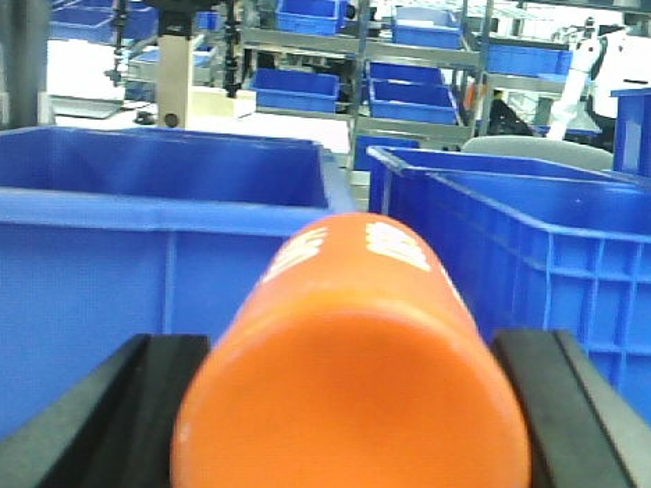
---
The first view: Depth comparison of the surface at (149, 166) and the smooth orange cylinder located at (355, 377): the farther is the surface at (149, 166).
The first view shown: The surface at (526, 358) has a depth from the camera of 100 mm.
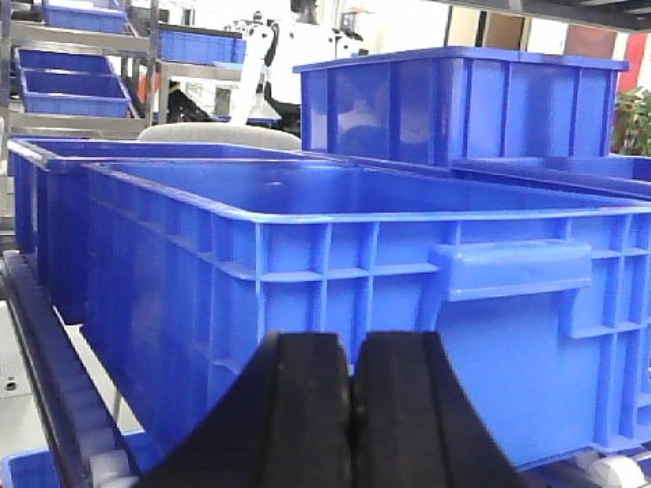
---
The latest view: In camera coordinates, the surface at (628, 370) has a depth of 460 mm.
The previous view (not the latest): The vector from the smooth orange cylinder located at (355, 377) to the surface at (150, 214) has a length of 326 mm.
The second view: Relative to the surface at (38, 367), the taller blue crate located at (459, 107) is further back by 281 mm.
